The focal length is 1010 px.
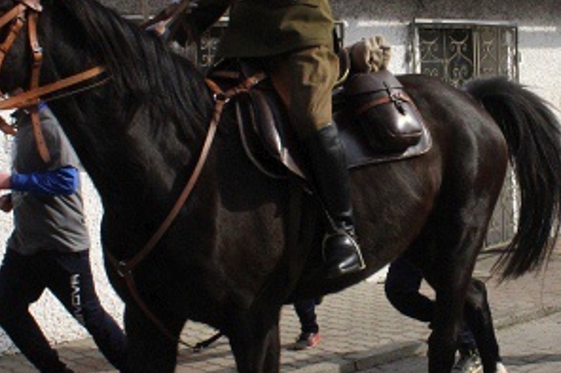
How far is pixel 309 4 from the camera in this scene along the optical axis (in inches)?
163

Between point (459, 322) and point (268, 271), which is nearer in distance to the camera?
point (268, 271)

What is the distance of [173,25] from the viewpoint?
412cm

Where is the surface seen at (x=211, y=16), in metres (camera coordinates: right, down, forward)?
(-0.27, -0.69, 4.11)

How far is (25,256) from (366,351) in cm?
247

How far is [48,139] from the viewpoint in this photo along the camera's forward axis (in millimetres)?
5869

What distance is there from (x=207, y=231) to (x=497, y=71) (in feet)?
26.4

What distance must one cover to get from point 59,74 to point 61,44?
11 centimetres

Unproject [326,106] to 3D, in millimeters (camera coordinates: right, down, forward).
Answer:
(194, -330, 4188)

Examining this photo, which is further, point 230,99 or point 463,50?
point 463,50

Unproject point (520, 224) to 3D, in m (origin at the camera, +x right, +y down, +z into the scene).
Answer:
(1.40, 0.23, 5.80)

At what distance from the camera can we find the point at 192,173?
12.6 feet

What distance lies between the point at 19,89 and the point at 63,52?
201 mm

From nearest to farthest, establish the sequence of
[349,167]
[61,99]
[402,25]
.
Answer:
[61,99], [349,167], [402,25]

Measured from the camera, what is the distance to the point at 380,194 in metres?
4.54

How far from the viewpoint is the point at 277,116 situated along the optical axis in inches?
163

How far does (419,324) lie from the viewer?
26.3 feet

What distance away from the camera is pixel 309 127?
4.10 m

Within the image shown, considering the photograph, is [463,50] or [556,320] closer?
[556,320]

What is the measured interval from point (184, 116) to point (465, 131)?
5.65 feet

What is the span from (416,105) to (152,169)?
5.49 ft

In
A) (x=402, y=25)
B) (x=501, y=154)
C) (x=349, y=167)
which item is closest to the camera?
(x=349, y=167)

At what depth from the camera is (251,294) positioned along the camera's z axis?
3969 millimetres
